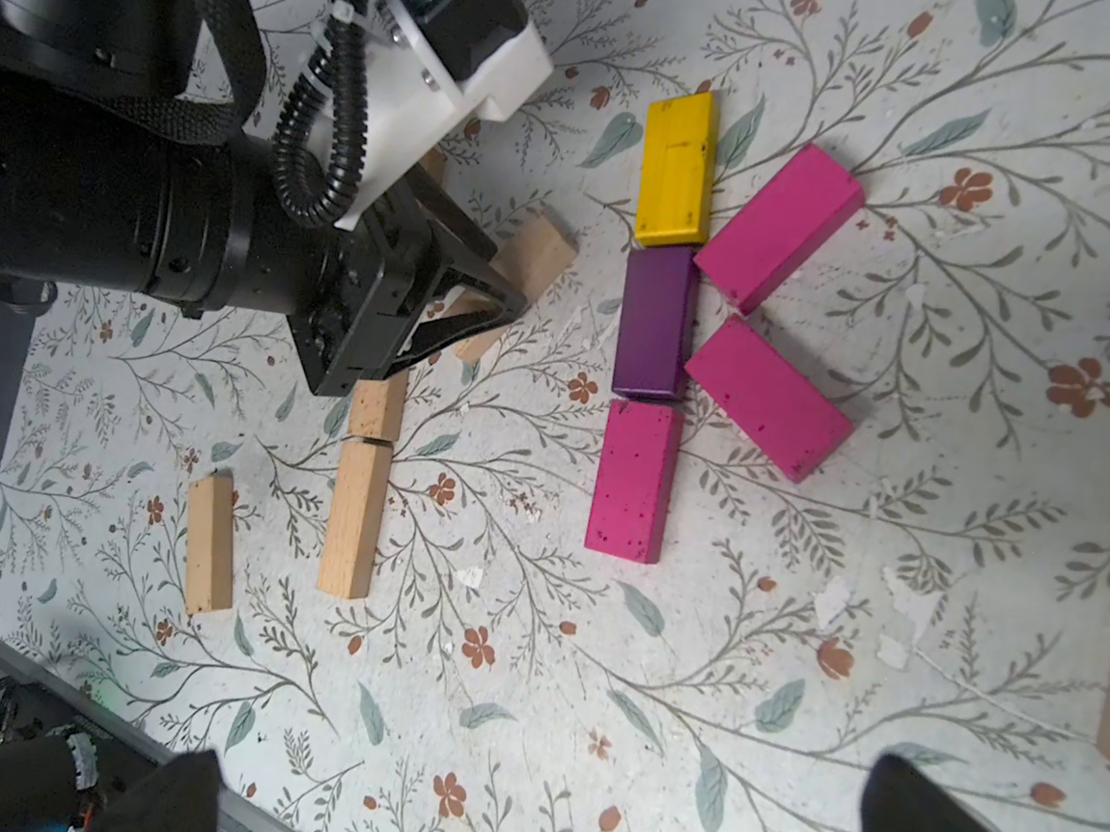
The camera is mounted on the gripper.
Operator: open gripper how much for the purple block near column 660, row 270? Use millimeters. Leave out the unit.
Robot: 30
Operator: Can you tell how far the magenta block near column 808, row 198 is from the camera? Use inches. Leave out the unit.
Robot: 9.9
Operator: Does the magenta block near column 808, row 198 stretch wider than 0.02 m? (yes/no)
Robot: yes
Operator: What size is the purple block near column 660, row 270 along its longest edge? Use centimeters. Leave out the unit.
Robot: 6.2
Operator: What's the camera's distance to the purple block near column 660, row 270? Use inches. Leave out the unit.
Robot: 10.9
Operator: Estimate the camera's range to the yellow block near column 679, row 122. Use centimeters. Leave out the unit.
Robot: 28.4
